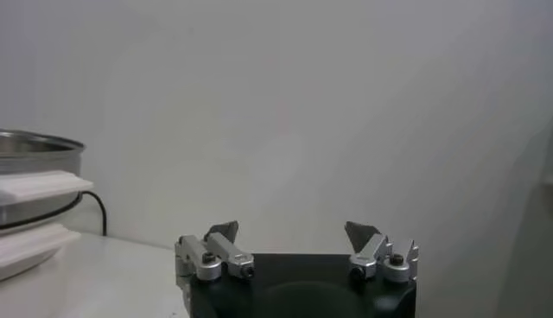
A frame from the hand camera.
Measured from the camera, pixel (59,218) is 0.323 m away.
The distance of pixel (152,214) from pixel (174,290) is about 0.210 m.
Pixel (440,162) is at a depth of 0.543 m.
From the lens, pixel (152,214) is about 0.617 m away.
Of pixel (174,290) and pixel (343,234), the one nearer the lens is pixel (174,290).
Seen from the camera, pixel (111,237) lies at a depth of 0.623 m.
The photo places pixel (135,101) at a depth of 0.603 m.
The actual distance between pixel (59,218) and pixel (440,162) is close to 0.602 m.
